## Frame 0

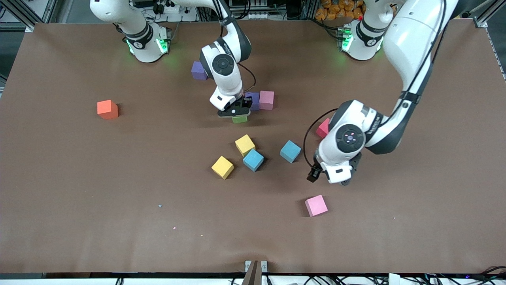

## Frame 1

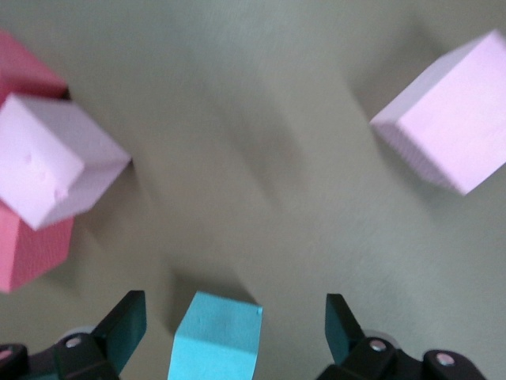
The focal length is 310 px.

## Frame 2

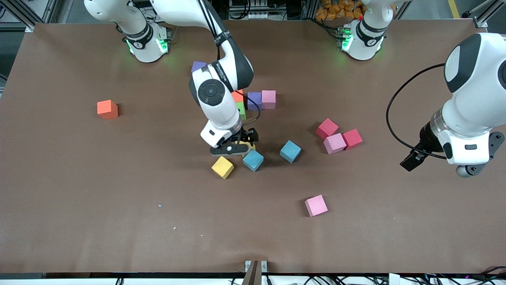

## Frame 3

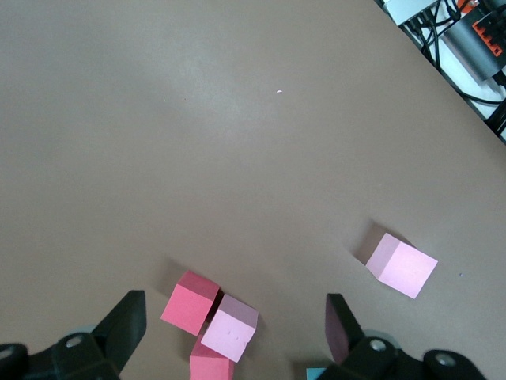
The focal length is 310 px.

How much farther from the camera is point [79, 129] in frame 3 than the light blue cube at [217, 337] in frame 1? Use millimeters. 275
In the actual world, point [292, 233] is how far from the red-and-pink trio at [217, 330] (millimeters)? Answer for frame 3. 182
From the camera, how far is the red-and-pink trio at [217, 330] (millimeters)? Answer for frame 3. 446
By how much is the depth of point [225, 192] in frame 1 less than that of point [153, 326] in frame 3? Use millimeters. 266
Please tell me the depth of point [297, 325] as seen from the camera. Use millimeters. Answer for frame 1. 265
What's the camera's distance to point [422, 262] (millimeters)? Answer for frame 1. 244
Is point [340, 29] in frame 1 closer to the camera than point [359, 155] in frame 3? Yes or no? Yes.
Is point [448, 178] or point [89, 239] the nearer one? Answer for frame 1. point [448, 178]
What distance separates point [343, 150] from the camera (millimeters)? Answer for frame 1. 233
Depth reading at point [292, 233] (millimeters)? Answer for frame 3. 489
